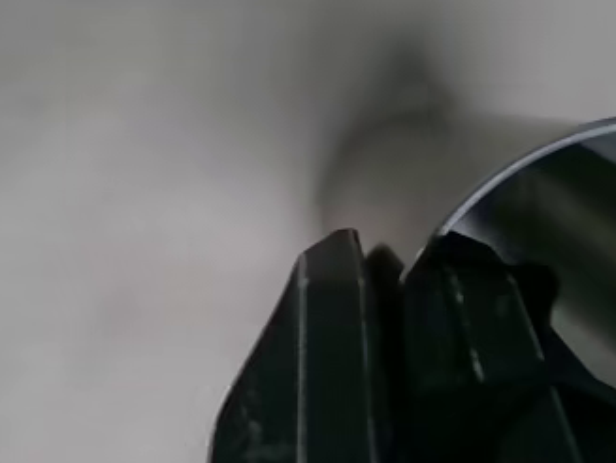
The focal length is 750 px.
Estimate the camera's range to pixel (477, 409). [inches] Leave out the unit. 2.5
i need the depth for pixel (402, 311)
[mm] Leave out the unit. 76
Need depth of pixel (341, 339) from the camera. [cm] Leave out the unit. 6.9
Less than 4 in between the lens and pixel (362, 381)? yep
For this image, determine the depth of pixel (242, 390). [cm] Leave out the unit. 6.6
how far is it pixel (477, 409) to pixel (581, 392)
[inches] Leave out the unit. 0.4
